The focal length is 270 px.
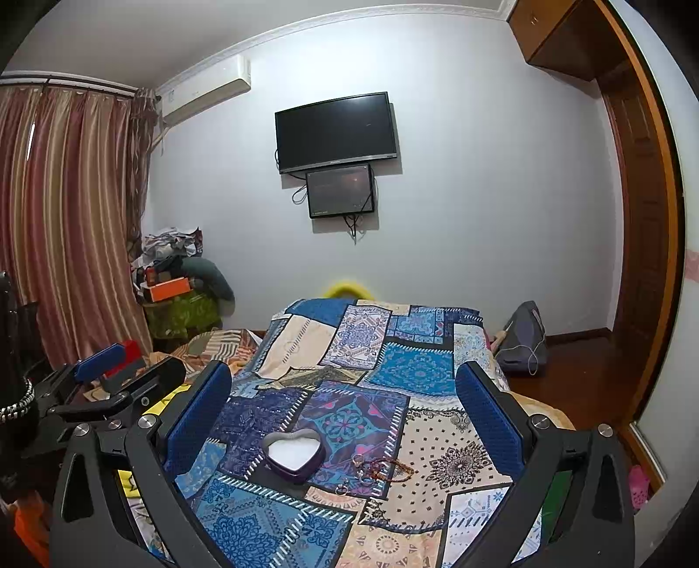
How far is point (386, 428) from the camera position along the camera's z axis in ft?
1.406

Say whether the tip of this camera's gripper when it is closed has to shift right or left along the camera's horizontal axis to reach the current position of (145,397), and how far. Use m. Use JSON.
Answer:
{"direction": "left", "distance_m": 0.102}

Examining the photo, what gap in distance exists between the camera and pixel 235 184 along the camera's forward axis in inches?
67.53

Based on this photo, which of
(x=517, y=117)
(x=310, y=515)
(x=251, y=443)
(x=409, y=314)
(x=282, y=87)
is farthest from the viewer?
(x=282, y=87)

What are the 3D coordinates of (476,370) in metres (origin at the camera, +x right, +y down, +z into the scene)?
(0.058, 0.035, 0.101)

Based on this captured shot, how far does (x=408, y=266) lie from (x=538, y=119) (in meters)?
1.401

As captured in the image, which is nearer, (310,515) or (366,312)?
(310,515)

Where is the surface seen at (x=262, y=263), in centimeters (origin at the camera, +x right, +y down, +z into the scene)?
(-54.4, -18.1, 182.4)

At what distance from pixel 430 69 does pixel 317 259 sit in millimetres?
1499

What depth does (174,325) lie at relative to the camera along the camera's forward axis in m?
1.556

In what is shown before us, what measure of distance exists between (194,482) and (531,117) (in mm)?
2233

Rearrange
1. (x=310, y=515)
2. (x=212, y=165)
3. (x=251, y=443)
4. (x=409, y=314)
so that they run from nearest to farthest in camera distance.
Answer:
(x=310, y=515)
(x=251, y=443)
(x=409, y=314)
(x=212, y=165)

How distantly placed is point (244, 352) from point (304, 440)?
0.844 meters

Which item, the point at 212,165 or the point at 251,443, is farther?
the point at 212,165

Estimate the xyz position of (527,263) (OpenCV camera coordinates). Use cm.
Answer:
(119.1, -16.6, 142.4)

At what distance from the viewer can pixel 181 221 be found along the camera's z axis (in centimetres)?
189.0

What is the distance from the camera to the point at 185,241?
5.471 feet

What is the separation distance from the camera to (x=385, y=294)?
1698 mm

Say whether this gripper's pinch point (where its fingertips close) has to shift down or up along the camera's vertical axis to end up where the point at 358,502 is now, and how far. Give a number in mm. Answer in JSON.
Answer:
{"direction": "down", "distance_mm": 266}

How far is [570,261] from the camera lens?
1331 millimetres

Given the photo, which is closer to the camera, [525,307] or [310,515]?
[310,515]

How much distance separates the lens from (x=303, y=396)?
540 millimetres

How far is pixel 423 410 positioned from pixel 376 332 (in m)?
0.443

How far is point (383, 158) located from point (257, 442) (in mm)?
1488

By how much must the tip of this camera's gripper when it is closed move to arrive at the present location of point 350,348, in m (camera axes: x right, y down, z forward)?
(0.028, 0.154, 0.720)

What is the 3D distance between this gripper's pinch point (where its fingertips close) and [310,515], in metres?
0.309

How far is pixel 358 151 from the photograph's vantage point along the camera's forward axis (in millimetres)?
1426
